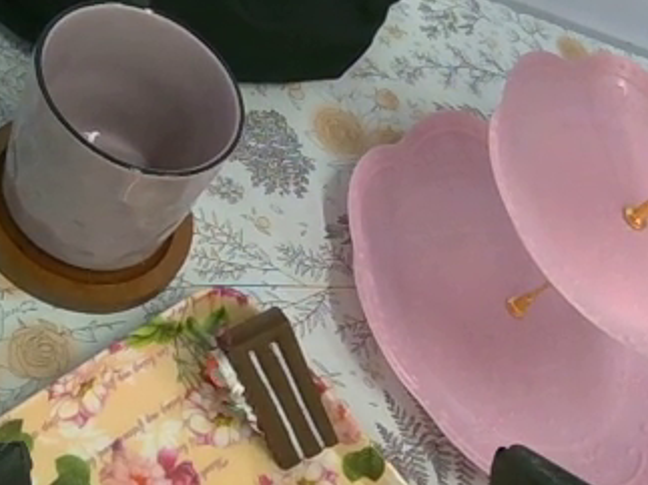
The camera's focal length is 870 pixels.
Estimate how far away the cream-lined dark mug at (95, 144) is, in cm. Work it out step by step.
Physical size: about 11.4 cm
Edge pixels: (21, 229), (194, 34)
Apparent size = sqrt((194 - 21)^2 + (229 - 34)^2) = 261 px
Distance from the camera = focal length * physical size / apparent size = 870 * 11.4 / 261 = 38.0 cm
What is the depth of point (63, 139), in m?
0.326
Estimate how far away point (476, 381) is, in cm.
49.8
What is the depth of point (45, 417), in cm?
36.7
